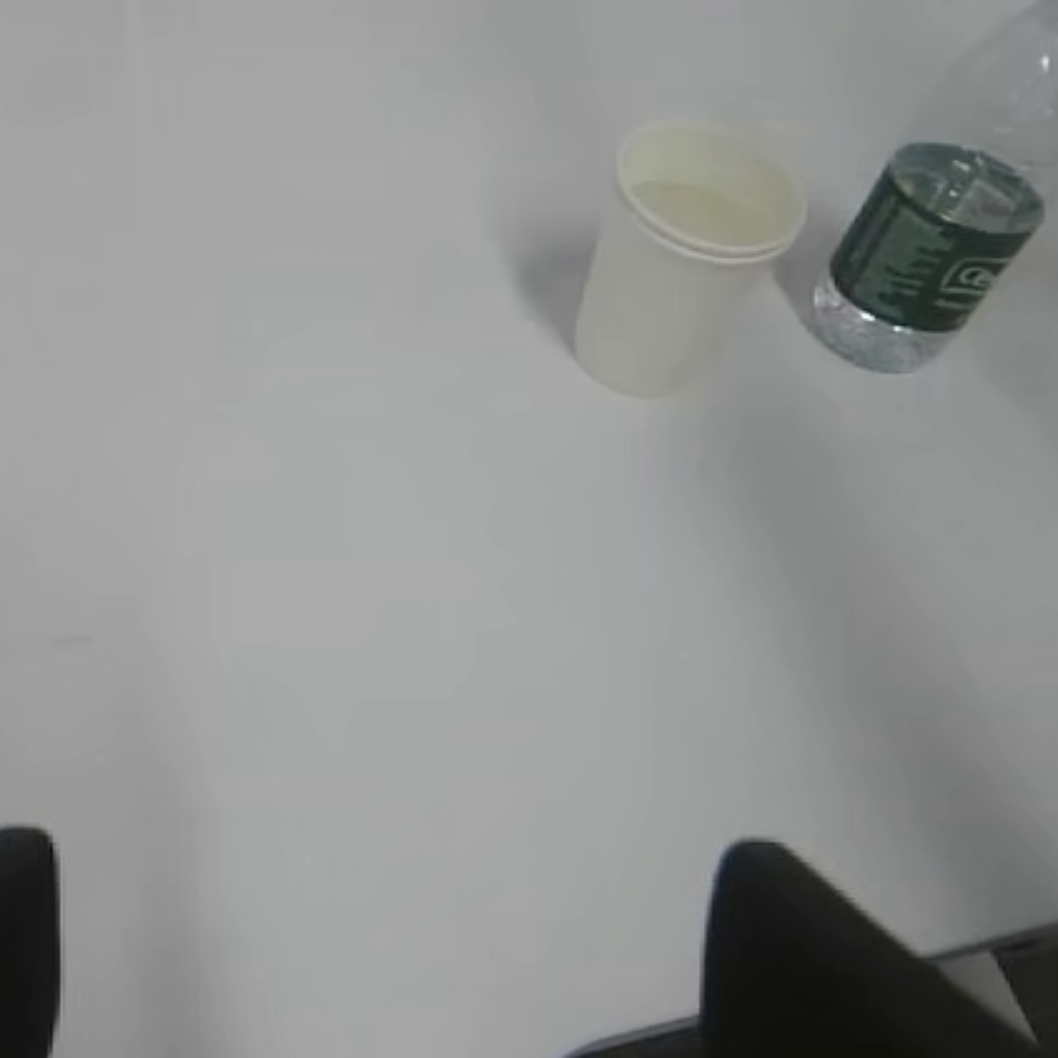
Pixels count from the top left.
The longest visible dimension of the cup is 0.099 metres.
The true width of the cup is 0.056 metres.
The green label has a depth from the camera of 0.470 metres.
Looking through the camera, the bottle is about 0.451 metres away.
As the crow flies, the cup seen at (705,206) to the bottle seen at (956,206) is 0.092 metres.
